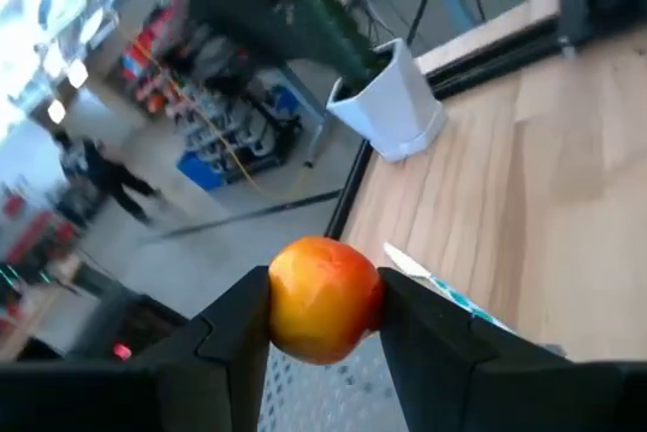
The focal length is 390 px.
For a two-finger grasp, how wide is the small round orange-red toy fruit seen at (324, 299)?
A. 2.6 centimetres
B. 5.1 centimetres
A
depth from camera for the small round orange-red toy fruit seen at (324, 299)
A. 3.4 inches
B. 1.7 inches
A
